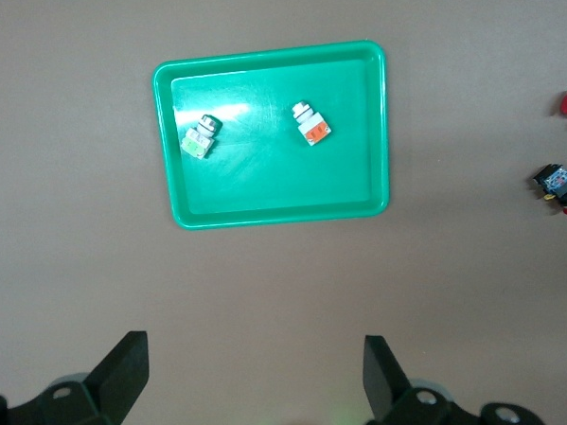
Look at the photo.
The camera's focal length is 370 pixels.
Tell me how far into the scene pixel (222, 271) sits, measured from the camera. I need it in meters. Answer: 0.620
Not the pixel distance, the real one: how far is pixel (5, 26) from pixel (200, 392) in meters? Answer: 0.676
Tell me the distance from the camera to pixel (474, 120). I need it in meters. Answer: 0.555
